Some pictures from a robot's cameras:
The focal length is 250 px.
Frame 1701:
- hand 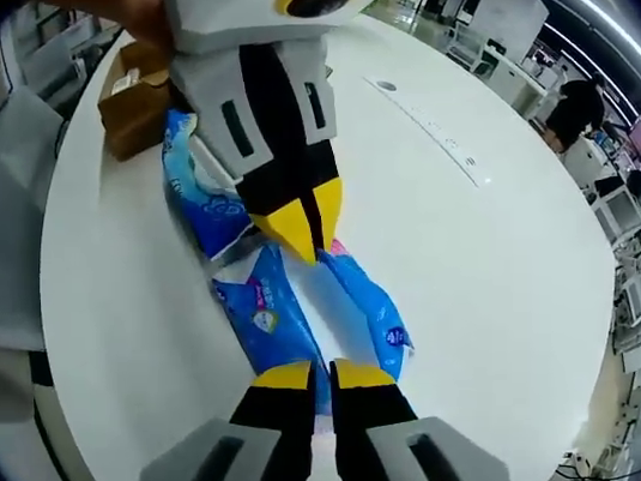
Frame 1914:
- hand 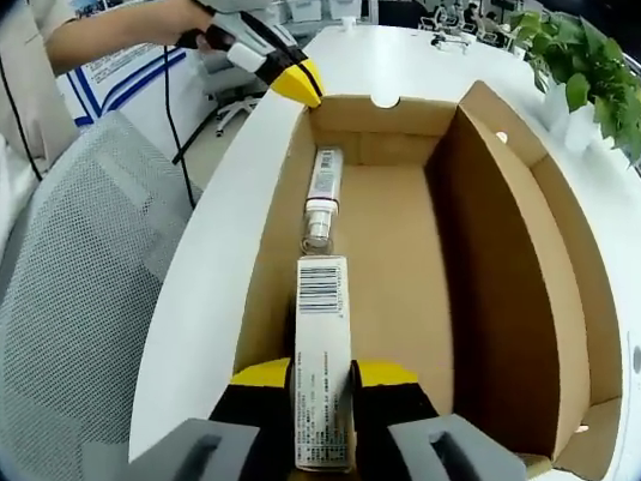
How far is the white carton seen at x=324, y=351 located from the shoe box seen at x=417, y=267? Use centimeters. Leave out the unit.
12.4
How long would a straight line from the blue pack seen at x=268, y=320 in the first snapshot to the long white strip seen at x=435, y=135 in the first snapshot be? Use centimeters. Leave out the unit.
36.9
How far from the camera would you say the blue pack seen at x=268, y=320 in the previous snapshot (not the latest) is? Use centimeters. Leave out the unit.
13.6
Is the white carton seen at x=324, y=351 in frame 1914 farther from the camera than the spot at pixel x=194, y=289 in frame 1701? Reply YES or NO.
NO
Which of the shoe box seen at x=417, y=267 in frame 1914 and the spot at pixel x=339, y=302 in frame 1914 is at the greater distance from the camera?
shoe box seen at x=417, y=267 in frame 1914
